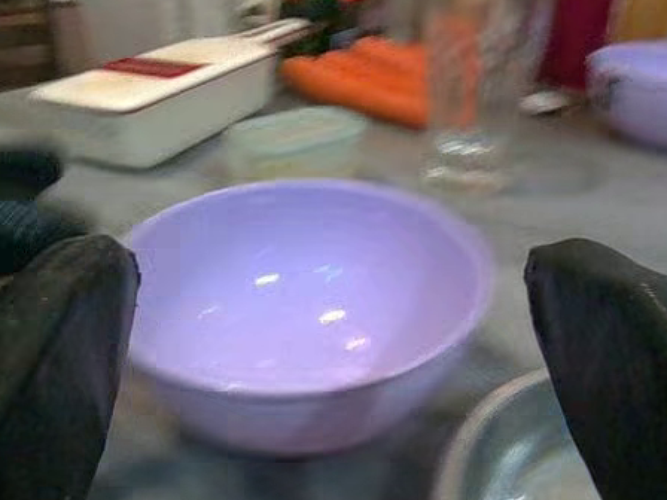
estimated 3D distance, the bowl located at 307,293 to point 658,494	20.8 cm
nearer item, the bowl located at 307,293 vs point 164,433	point 164,433
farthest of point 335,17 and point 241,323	point 335,17
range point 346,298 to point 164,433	9.5 cm
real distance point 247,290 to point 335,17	47.6 cm
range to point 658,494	6.8 cm
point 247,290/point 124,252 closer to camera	point 124,252
